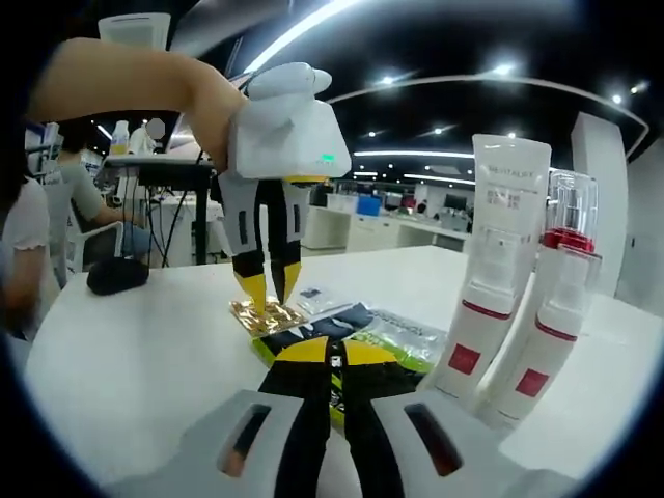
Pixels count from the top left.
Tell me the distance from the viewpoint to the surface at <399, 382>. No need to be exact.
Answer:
7 centimetres
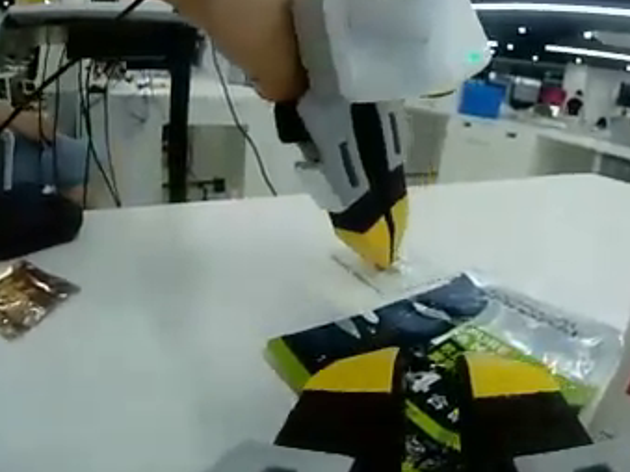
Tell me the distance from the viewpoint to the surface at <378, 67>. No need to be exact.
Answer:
14 centimetres
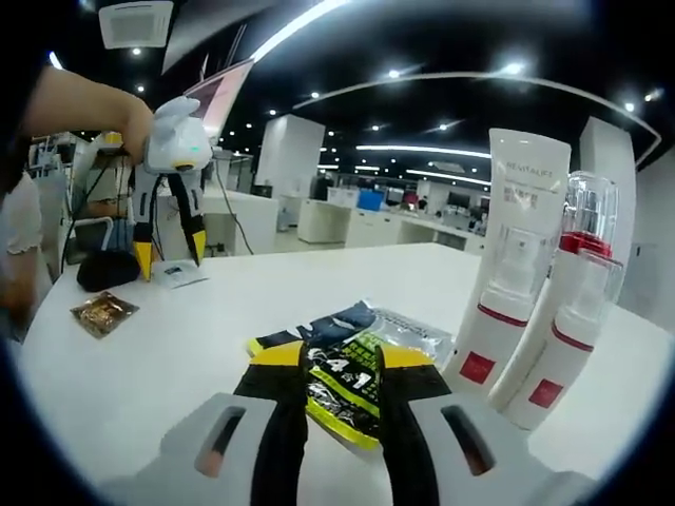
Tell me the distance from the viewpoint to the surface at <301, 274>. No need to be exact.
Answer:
34 centimetres
